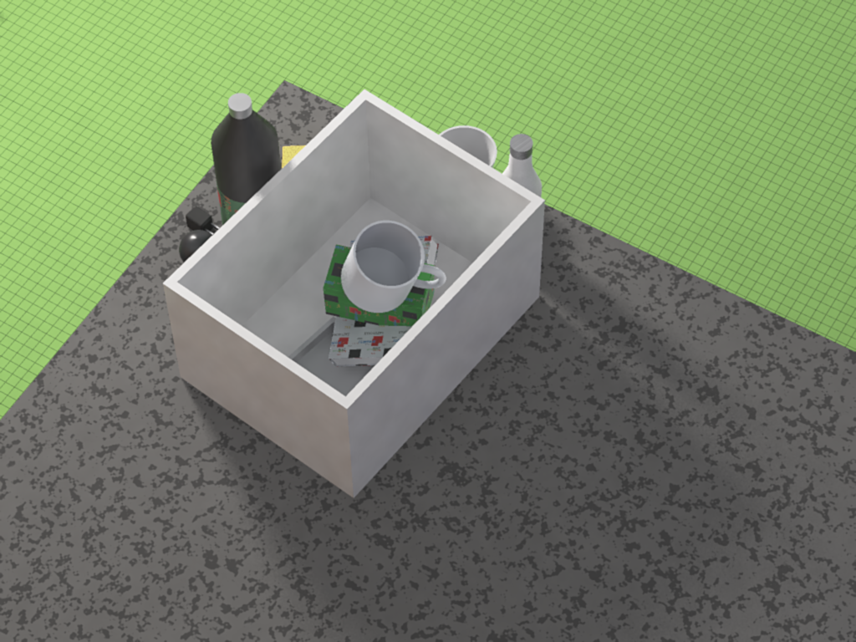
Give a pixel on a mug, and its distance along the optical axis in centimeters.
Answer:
[385,267], 287.0 centimeters

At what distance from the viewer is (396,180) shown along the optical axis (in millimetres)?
3041

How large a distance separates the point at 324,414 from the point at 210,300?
0.858 ft

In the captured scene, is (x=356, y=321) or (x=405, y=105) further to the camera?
(x=405, y=105)

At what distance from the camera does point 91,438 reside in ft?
9.551

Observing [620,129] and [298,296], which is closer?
[298,296]

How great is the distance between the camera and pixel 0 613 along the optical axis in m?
2.770

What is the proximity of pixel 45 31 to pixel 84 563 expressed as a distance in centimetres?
193.1

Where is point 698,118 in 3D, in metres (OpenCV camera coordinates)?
(0.531, -0.398, 4.347)

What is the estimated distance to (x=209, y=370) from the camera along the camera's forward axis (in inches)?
113.39

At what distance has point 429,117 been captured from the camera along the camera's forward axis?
435.4cm

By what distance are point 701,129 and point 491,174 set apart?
154.0 centimetres

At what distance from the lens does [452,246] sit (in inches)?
120.66

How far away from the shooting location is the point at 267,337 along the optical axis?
9.823ft

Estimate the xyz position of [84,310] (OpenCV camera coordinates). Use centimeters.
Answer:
(-63.8, -1.9, 410.5)

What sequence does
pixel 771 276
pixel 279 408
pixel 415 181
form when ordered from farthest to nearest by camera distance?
pixel 771 276, pixel 415 181, pixel 279 408

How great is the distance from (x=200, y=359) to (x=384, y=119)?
404 millimetres

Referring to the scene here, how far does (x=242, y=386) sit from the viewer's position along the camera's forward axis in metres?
2.845
